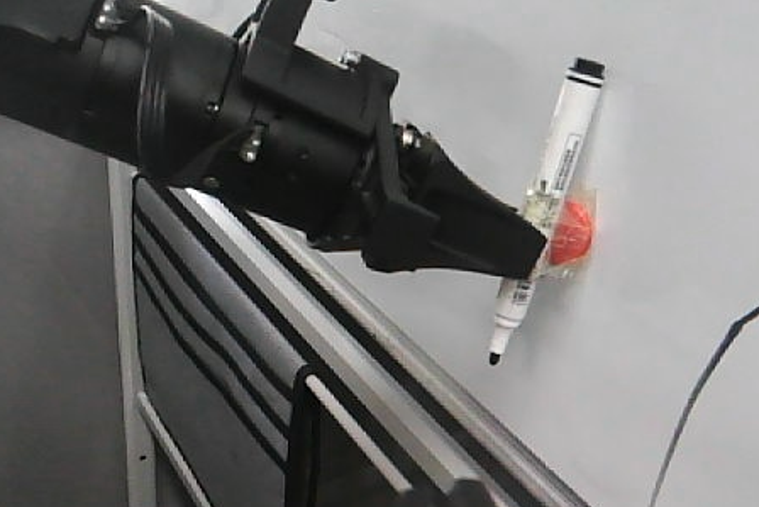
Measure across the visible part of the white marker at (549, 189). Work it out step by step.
Actual size: about 14.6 cm
Opposite edges: (492, 364), (591, 61)
Apparent size = sqrt((591 - 492)^2 + (364 - 61)^2) = 319 px
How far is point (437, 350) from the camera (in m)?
0.47
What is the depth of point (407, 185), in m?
0.31
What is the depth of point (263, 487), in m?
0.74
